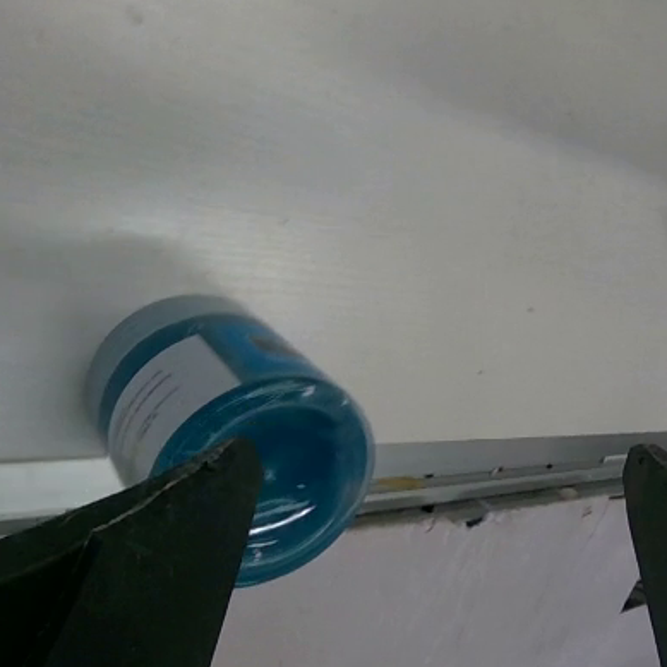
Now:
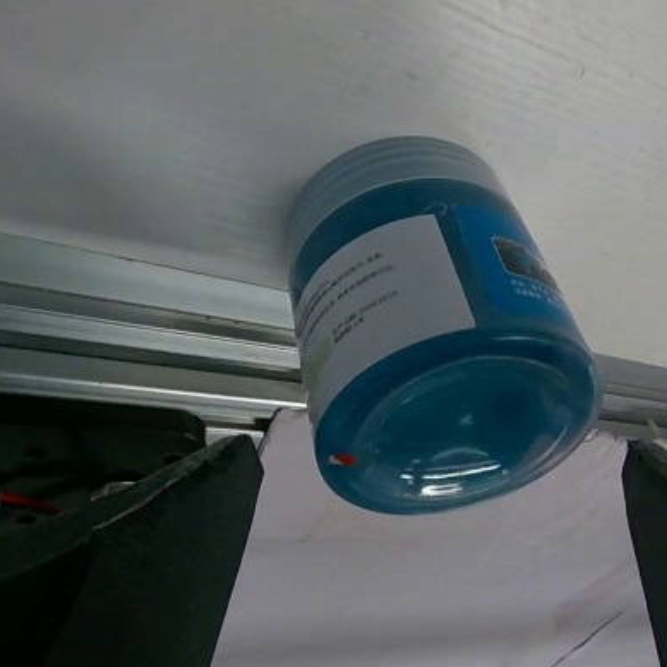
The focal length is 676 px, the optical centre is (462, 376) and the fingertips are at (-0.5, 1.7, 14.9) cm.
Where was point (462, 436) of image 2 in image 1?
[270, 490]
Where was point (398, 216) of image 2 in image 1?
[168, 344]
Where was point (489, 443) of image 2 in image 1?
[295, 491]
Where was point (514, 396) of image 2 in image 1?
[301, 443]
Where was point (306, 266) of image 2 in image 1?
[107, 407]
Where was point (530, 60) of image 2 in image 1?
[242, 221]
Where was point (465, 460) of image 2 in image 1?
[280, 512]
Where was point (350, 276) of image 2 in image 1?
[141, 394]
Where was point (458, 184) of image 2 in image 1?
[212, 314]
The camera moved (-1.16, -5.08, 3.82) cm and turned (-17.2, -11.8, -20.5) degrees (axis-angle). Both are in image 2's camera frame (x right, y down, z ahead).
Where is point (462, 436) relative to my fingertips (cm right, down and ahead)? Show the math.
Match in image 1: (270, 490)
Lens distortion: small
Corrected for the turn = (270, 490) rotated by (17.2, 11.8, 20.5) degrees = (420, 241)
Disparity in y = 241 − 436 = -195 px
Pixels from centre = 241 − 376 = -135 px
Depth = (focal length × move down − pixels from centre × move ahead) / disparity = (676 × (-5.08) − (-135) × 3.82) / (-195) = (-3434.08 − (-515.7)) / (-195) = -2918.38 / (-195) = 15.0 cm
Right of the camera = (x − centre x) × depth / focal length = (462 − 462) × 15.0 / 676 = 0.0 cm
Down from the camera = (y − centre y) × depth / focal length = (436 − 376) × 15.0 / 676 = 1.3 cm
Offset = (right, down, depth) − fingertips = (0.0, 1.3, 15.0) − (-0.5, 1.7, 14.9) = (0.5, -0.4, 0.1) cm
Between the fingers? yes
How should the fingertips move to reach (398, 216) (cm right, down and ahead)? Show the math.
Match in image 1: (168, 344)
Lens distortion: small
Corrected for the turn = (168, 344) rotated by (17.2, 11.8, 20.5) degrees = (370, 63)
Disparity in y = 63 − 216 = -153 px
Pixels from centre = 63 − 376 = -313 px
Depth = (focal length × move down − pixels from centre × move ahead) / disparity = (676 × (-5.08) − (-313) × 3.82) / (-153) = (-3434.08 − (-1195.66)) / (-153) = -2238.42 / (-153) = 14.6 cm
Right of the camera = (x − centre x) × depth / focal length = (398 − 462) × 14.6 / 676 = -1.4 cm
Down from the camera = (y − centre y) × depth / focal length = (216 − 376) × 14.6 / 676 = -3.5 cm
Offset = (right, down, depth) − fingertips = (-1.4, -3.5, 14.6) − (-0.5, 1.7, 14.9) = (-0.9, -5.2, -0.3) cm
Between the fingers? no
